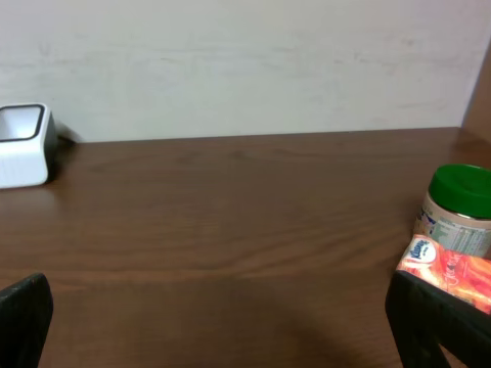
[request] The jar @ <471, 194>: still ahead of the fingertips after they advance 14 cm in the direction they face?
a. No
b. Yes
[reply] b
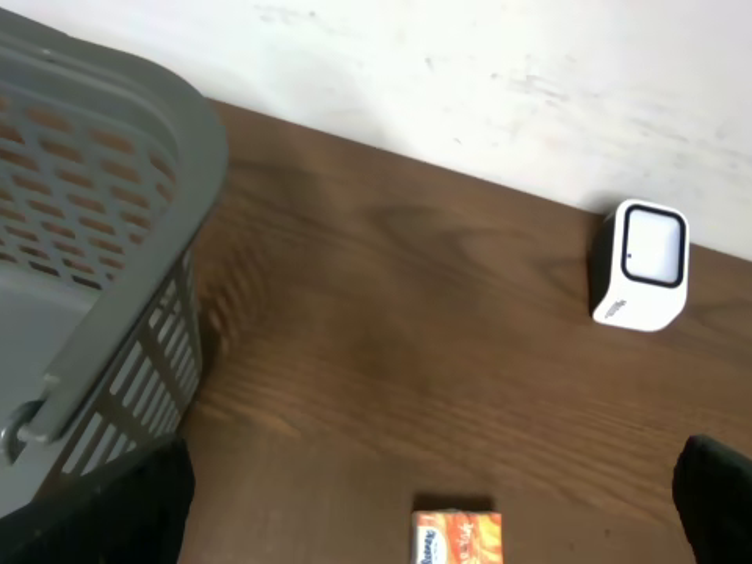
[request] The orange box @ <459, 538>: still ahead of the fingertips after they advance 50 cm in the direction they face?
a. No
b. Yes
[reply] a
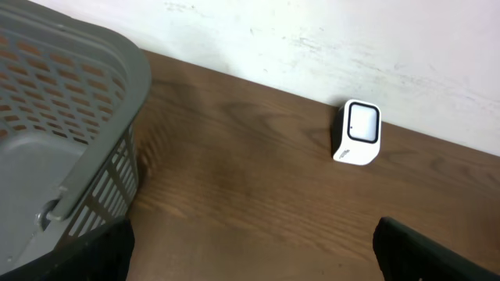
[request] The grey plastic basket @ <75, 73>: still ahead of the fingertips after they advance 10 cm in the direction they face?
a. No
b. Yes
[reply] b
